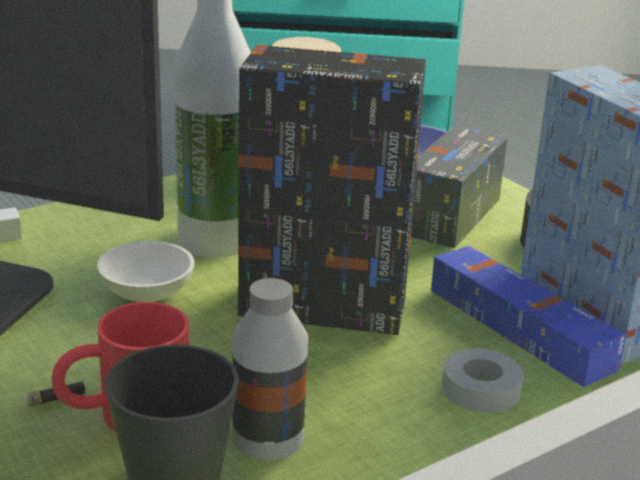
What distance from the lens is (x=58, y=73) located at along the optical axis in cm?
80.8

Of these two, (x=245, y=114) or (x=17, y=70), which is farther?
(x=245, y=114)

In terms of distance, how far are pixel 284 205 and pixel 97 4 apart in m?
0.235

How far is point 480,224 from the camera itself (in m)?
1.155

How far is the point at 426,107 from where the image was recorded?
9.159ft

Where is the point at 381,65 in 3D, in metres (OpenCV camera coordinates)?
(0.050, -0.142, 0.880)

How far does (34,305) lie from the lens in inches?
38.06

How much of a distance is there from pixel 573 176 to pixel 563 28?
11.546ft

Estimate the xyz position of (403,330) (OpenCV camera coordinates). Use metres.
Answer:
(0.074, 0.080, 0.959)

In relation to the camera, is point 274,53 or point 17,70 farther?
point 274,53

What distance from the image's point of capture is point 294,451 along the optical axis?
2.626ft

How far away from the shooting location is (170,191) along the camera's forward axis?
3.930ft

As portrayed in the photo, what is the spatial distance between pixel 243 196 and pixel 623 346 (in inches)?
13.47

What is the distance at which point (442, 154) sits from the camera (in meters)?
1.126

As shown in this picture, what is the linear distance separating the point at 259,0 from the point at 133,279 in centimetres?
178.9

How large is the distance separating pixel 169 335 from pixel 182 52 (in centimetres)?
29.1

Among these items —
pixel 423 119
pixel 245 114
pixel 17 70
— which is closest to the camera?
pixel 17 70

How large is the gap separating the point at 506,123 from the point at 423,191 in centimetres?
278.6

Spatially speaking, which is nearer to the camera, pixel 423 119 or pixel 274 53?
pixel 274 53

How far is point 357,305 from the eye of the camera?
0.943 m

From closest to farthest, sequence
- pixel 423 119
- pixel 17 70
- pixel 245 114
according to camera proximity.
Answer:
pixel 17 70, pixel 245 114, pixel 423 119

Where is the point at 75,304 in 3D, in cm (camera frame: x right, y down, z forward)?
(-22.1, 5.8, 97.6)

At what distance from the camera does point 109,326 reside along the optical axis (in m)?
0.819
